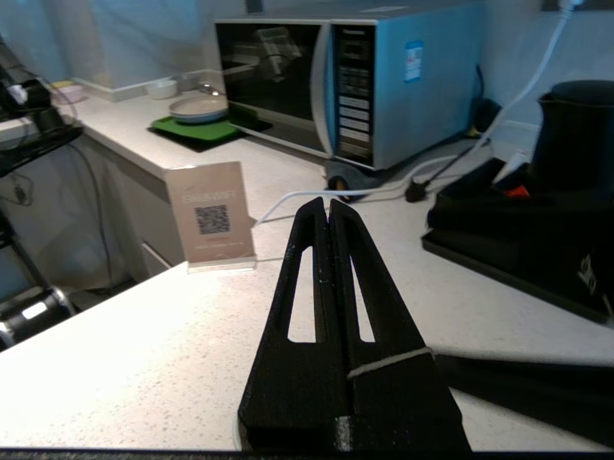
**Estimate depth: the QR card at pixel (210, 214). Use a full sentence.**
The distance from the camera to the QR card at pixel (210, 214) is 22.5 in.

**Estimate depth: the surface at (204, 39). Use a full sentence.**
The distance from the camera to the surface at (204, 39) is 63.2 in.

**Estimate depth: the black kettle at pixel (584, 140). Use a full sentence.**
The distance from the camera to the black kettle at pixel (584, 140) is 22.9 in.

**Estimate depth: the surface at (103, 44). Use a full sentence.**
The distance from the camera to the surface at (103, 44) is 55.3 in.

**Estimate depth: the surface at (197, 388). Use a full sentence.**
The distance from the camera to the surface at (197, 388) is 16.9 in.

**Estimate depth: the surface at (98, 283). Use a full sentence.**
The distance from the camera to the surface at (98, 283) is 69.2 in.

